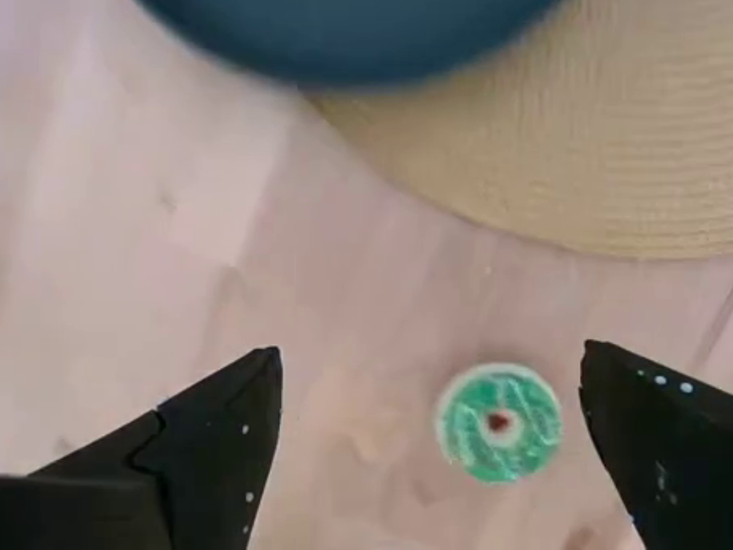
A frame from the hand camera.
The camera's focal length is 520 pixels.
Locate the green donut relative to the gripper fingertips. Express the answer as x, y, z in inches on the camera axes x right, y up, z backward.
(1.4, -1.5, -3.7)

